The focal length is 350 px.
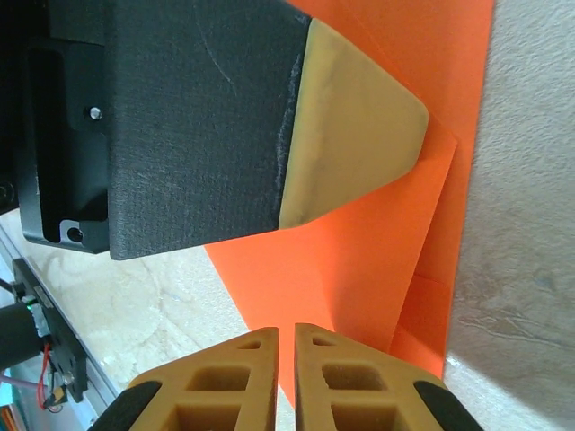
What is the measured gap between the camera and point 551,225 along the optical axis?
7.4cm

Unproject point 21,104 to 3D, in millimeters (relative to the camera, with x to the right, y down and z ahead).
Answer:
(-49, -20, 65)

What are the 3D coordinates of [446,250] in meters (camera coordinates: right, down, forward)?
(0.041, 0.010, 0.089)

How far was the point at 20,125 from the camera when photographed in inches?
2.58

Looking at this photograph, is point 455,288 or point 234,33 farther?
point 455,288

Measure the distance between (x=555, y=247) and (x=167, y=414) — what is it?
8.2 cm

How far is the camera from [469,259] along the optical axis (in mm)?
86

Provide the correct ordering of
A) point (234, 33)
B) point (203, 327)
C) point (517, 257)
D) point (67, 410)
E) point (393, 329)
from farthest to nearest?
point (67, 410) > point (203, 327) > point (393, 329) > point (517, 257) > point (234, 33)

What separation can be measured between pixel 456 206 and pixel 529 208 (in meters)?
0.015

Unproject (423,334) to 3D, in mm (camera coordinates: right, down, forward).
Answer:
(38, 33, 97)

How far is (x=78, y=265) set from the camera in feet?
0.969

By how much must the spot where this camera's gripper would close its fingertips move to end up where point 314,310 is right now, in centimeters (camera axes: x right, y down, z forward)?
(1.0, 0.0, 3.0)

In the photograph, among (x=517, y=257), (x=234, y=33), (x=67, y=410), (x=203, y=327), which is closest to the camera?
(x=234, y=33)

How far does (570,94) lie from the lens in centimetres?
6.8

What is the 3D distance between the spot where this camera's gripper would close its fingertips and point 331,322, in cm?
3.0

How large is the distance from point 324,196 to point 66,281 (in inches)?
13.74

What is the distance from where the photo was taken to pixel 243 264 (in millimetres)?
145

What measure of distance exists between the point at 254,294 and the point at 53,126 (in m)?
0.097

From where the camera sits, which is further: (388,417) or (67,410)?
(67,410)

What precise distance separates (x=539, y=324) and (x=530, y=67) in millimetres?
56

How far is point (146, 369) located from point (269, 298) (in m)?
0.152

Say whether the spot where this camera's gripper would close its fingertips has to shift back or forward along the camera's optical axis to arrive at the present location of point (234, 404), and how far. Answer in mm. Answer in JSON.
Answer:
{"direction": "back", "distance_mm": 35}

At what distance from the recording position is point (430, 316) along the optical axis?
0.311ft

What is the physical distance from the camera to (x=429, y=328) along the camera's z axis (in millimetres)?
96

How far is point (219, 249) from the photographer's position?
154mm

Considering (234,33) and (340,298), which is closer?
(234,33)

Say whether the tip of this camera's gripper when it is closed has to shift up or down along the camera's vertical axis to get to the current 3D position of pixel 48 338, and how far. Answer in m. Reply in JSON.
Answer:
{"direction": "down", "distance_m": 0.099}
